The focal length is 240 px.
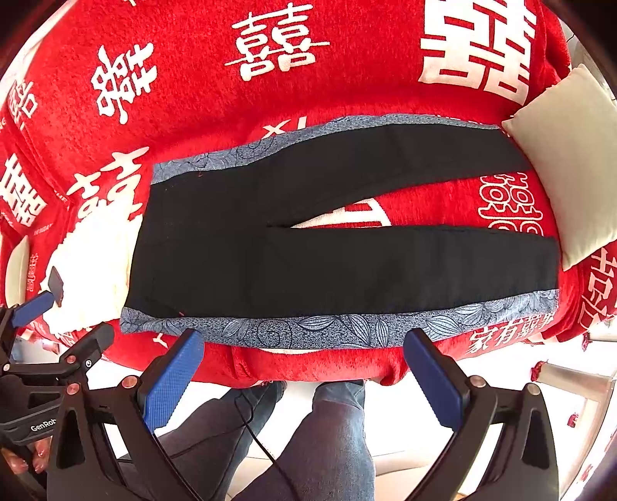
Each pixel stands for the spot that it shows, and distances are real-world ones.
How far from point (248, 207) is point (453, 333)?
381 millimetres

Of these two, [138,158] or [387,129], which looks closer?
[387,129]

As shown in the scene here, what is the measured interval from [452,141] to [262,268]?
427mm

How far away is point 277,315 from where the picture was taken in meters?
0.332

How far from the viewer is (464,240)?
30.1cm

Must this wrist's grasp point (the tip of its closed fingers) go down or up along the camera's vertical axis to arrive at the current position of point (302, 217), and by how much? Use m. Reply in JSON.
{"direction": "up", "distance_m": 0.106}

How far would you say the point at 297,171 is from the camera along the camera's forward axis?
0.379 metres

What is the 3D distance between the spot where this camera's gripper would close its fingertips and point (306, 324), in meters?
0.196

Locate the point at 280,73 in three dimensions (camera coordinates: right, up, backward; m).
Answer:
(-0.046, 0.360, -0.341)

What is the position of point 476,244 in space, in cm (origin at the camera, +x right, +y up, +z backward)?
(26.8, 3.0, -29.8)

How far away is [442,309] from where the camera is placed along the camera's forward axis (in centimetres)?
29.3

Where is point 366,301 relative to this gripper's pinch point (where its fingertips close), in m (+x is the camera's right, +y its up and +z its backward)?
(0.083, -0.016, -0.181)

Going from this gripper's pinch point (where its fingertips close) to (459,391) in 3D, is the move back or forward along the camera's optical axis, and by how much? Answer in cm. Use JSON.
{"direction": "back", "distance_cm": 6.7}

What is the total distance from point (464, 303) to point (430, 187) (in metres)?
0.193

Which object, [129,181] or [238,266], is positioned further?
[129,181]

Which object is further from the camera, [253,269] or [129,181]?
[129,181]

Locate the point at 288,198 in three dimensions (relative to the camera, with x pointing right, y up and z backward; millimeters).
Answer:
(-26, 103, -369)

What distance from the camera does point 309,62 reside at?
32.1 centimetres

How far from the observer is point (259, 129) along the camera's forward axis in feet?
1.528

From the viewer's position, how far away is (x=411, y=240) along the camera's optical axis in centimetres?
31.2

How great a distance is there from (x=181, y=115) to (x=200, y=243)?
310 mm

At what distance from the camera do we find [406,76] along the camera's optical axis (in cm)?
33.1

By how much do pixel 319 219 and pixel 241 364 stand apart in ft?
0.887

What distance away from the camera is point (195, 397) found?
0.824 m

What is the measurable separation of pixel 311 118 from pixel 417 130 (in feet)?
0.721
